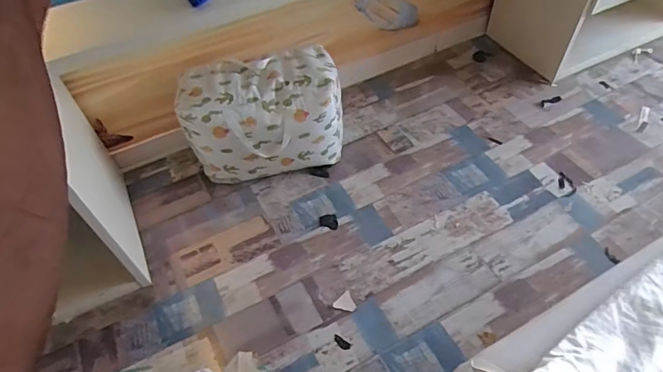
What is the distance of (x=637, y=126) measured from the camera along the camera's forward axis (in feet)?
6.791

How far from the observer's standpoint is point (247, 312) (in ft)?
5.146

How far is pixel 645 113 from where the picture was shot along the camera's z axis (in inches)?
83.60

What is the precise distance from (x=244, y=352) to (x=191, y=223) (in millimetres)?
619

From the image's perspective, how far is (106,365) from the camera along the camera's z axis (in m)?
1.471

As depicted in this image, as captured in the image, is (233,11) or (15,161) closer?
(15,161)

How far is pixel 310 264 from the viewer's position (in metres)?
1.679

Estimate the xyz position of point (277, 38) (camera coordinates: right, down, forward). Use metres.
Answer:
(-0.255, -0.701, 2.067)

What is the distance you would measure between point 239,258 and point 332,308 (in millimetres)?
432

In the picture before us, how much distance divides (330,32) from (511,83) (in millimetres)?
983

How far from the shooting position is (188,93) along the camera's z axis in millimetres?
1799

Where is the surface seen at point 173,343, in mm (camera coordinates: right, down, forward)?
(-543, 544, 1504)

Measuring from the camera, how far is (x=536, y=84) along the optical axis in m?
2.271

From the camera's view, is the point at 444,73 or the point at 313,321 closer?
the point at 313,321

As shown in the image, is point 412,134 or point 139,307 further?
point 412,134

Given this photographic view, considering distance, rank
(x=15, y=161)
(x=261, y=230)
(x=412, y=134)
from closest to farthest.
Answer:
(x=15, y=161), (x=261, y=230), (x=412, y=134)

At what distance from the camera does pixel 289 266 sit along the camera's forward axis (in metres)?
1.682

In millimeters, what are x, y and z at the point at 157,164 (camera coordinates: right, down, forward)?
(-861, -106, 2162)

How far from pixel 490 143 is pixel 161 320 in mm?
1579

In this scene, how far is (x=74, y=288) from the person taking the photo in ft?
5.023

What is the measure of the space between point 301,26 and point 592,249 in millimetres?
1566

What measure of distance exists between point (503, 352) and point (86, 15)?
1.485 meters

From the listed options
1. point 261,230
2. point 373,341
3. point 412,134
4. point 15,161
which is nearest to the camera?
point 15,161
